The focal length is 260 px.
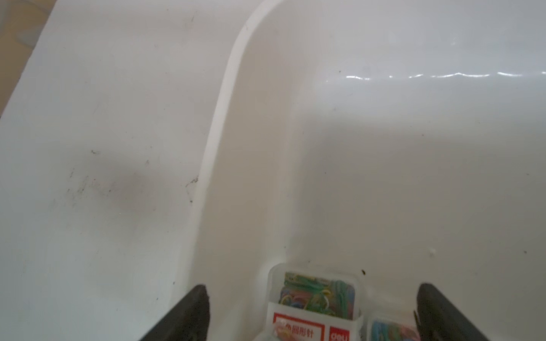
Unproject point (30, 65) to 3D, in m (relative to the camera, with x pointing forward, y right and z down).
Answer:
(0.350, -0.290, -0.120)

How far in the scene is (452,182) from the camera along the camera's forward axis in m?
0.138

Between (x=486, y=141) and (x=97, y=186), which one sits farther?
(x=97, y=186)

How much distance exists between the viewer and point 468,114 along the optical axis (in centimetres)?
13.9

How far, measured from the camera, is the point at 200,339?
0.099 m

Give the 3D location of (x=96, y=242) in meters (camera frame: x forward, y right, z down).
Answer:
(0.243, -0.146, 0.056)

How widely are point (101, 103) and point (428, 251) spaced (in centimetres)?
31.7

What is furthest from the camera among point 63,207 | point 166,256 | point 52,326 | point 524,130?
point 63,207

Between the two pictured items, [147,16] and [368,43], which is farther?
[147,16]

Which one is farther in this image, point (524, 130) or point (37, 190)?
point (37, 190)

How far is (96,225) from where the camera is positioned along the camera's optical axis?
24.8 centimetres

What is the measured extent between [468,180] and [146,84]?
280 millimetres

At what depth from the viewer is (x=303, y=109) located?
18.3 centimetres

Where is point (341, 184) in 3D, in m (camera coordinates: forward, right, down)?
(0.165, 0.046, 0.008)

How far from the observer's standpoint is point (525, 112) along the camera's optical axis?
0.416 feet

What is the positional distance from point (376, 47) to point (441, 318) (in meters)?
0.129

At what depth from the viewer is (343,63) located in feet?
0.516

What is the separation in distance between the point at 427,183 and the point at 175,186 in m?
0.190

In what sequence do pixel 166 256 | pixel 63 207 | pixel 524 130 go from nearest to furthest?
pixel 524 130, pixel 166 256, pixel 63 207

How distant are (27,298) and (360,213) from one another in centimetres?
29.2

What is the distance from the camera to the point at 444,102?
0.145 metres

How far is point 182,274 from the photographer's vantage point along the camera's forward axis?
122 millimetres

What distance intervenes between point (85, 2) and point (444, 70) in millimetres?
411
